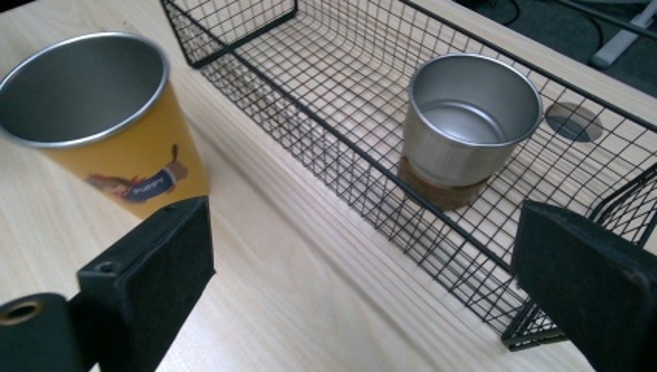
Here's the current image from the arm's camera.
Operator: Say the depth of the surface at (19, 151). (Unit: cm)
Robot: Roughly 29.3 cm.
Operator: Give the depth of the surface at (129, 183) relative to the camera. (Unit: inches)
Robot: Roughly 7.6 in.
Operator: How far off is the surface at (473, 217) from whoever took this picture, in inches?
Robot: Roughly 10.0 in.
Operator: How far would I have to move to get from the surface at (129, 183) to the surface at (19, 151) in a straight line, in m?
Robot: Roughly 0.188 m.
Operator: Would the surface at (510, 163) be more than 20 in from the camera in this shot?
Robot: No.
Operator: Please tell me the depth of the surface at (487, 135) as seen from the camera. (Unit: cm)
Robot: Roughly 23.0 cm.
